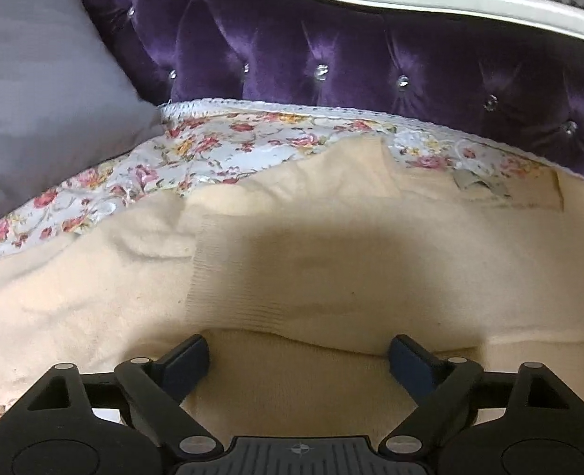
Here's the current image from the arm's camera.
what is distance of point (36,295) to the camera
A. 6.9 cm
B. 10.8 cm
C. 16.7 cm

C

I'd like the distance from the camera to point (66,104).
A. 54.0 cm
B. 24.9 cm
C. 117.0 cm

B

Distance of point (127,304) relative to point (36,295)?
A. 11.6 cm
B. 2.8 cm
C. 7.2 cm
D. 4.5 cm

C

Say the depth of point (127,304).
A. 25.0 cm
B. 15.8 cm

B

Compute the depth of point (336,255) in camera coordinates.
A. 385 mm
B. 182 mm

B

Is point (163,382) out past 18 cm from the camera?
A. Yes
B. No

B

